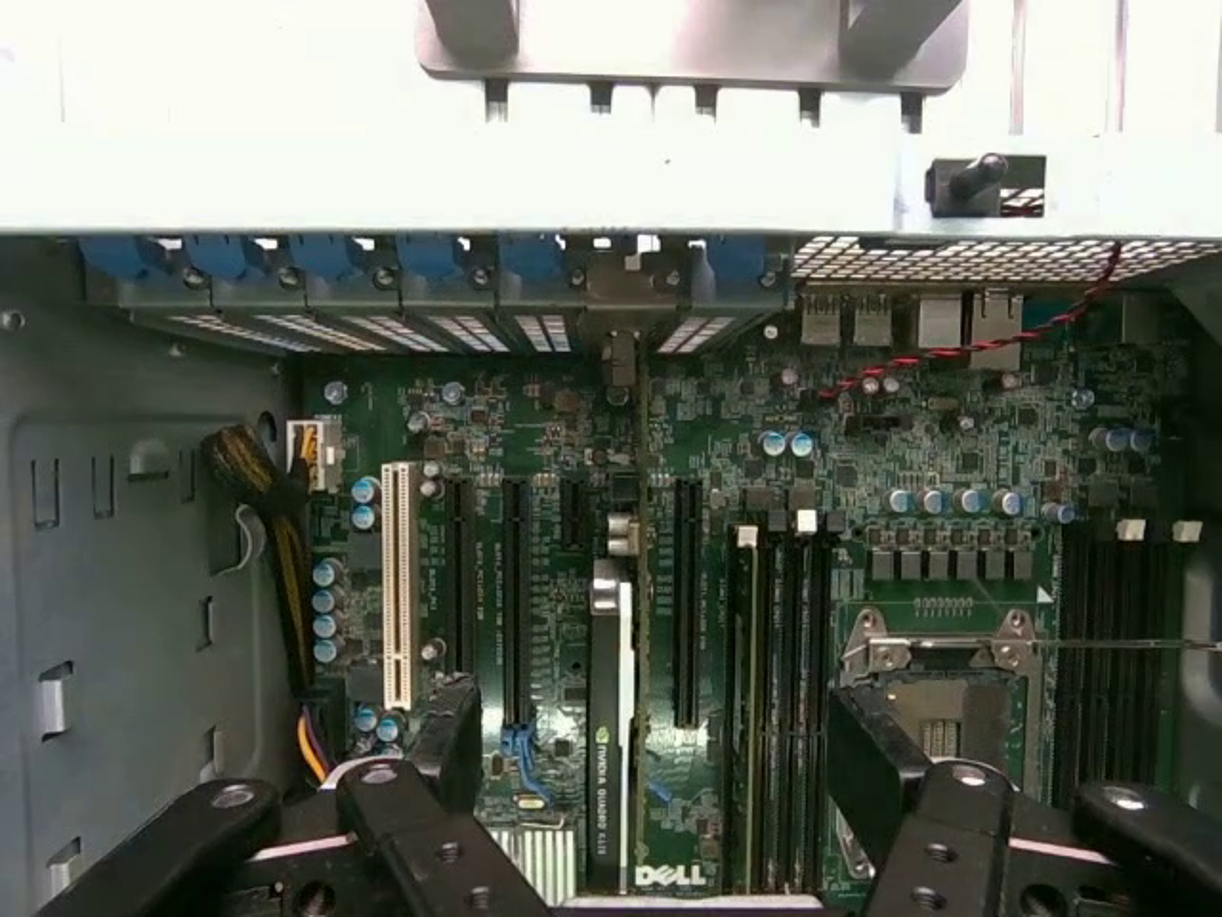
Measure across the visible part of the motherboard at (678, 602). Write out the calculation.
Real span ≈ 31.2 cm
Edges: (315, 611), (1168, 590)
Apparent span = sqrt((1168 - 315)^2 + (611 - 590)^2) = 853 px
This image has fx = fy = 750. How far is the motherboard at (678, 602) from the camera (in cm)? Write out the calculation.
Depth = focal length * real span / apparent span = 750 * 31.2 / 853 = 27.4 cm
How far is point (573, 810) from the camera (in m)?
0.28
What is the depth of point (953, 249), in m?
0.20
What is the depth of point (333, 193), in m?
0.12
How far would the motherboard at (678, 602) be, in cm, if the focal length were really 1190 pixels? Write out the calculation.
Depth = focal length * real span / apparent span = 1190 * 31.2 / 853 = 43.5 cm
